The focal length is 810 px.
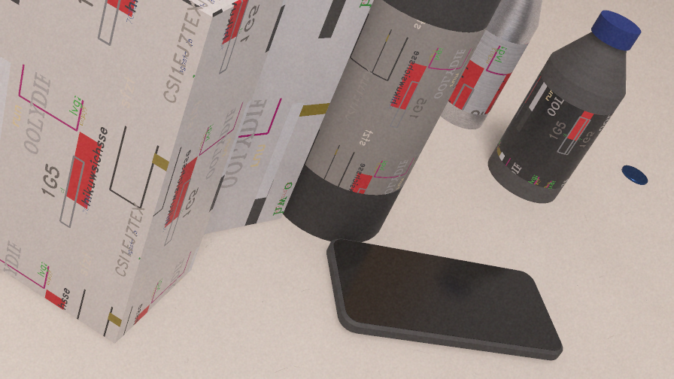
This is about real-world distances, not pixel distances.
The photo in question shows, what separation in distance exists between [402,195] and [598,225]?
0.551ft

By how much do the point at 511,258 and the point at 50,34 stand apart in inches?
13.37

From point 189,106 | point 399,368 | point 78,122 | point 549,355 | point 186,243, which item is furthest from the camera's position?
point 549,355

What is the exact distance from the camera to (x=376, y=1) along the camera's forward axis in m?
0.401

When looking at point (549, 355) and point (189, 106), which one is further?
point (549, 355)

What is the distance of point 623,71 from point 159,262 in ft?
1.163

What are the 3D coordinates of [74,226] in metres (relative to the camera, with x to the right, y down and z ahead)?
(-0.113, 0.016, 0.345)

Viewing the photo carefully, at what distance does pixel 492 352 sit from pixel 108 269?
0.731 feet

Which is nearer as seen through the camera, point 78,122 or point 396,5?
point 78,122

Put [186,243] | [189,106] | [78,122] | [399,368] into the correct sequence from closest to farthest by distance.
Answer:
1. [189,106]
2. [78,122]
3. [186,243]
4. [399,368]

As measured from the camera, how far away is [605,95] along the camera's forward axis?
547 mm

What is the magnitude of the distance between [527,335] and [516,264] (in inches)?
2.93

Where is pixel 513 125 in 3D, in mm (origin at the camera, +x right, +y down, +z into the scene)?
(130, -48, 595)

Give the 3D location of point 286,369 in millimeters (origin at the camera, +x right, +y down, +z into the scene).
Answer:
(-25, 88, 395)

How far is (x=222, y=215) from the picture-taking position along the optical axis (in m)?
0.445

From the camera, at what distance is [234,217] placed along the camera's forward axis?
0.453 m

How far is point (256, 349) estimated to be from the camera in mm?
398

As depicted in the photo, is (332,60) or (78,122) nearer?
(78,122)

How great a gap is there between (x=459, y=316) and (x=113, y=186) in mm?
222

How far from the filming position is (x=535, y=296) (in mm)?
499

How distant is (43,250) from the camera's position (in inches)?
14.19

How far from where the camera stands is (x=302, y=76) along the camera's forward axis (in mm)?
404

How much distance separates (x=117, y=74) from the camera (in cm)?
29.8
